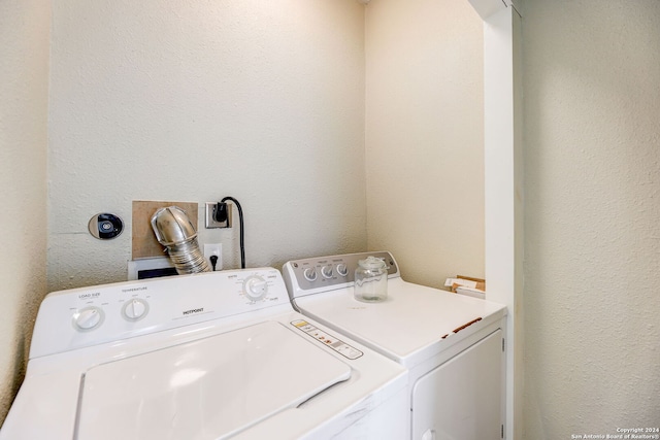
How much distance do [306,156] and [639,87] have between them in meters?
1.18

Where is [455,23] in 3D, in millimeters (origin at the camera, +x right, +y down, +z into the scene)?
(565, -888, 1157)

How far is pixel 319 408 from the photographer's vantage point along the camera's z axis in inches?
17.7

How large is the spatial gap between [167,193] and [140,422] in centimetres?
76

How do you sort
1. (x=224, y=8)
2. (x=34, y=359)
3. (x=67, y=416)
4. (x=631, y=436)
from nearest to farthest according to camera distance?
1. (x=67, y=416)
2. (x=34, y=359)
3. (x=631, y=436)
4. (x=224, y=8)

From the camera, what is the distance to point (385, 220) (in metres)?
1.47

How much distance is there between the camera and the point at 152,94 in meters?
0.94

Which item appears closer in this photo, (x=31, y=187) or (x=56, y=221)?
(x=31, y=187)

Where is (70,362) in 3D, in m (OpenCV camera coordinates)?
(-0.60, 0.33, 0.59)

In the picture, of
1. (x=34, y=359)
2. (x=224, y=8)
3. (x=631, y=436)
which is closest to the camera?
(x=34, y=359)

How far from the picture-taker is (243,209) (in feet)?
3.71

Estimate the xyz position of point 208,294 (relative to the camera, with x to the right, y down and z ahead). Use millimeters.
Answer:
(-383, 234, 811)

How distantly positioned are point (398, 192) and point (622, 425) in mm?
1122

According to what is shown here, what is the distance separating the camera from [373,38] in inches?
61.2

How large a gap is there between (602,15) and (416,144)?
2.31 ft

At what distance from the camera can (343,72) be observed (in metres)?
1.50

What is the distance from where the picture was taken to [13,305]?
1.81 ft

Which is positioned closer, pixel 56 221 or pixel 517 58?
pixel 56 221

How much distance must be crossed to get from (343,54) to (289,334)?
1.52 meters

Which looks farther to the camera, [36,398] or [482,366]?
[482,366]

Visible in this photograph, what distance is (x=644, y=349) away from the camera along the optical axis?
0.76 meters

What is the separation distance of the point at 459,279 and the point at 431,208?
1.14 ft

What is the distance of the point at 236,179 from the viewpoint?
44.1 inches
